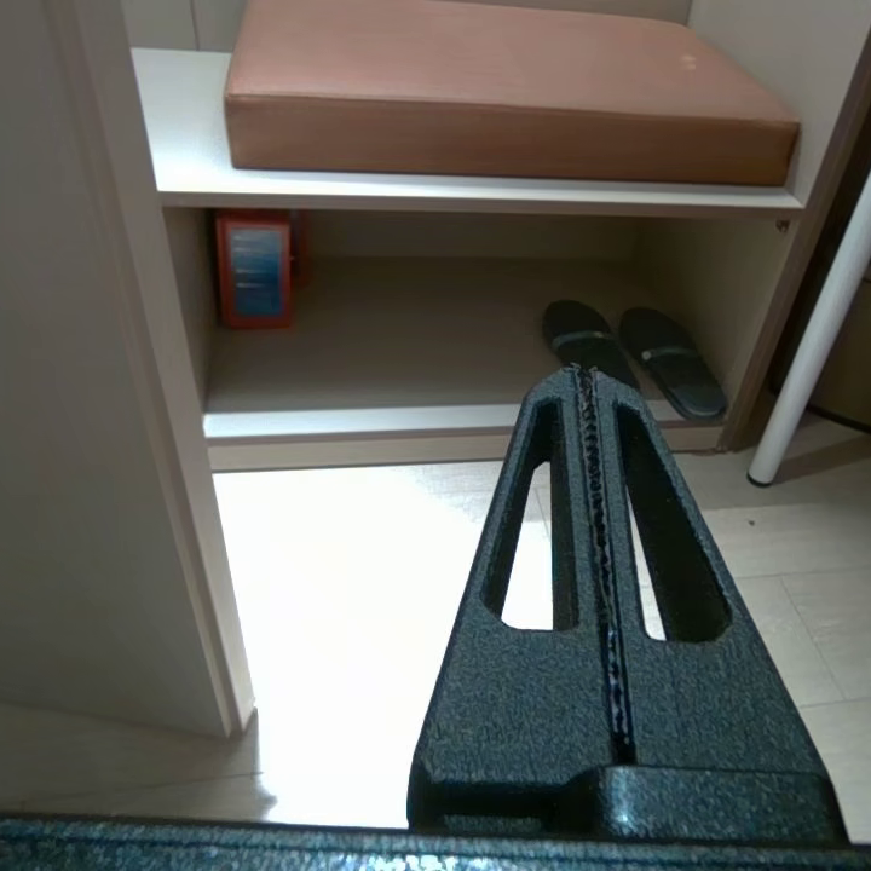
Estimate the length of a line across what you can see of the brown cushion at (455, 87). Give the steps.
Real span ≈ 67.9 cm
Endpoints: (228, 80), (776, 98)
Span in the image = sqrt((776 - 228)^2 + (98 - 80)^2) = 548 px
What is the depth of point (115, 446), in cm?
56.5
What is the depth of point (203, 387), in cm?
114.3
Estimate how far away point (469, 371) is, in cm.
123.8
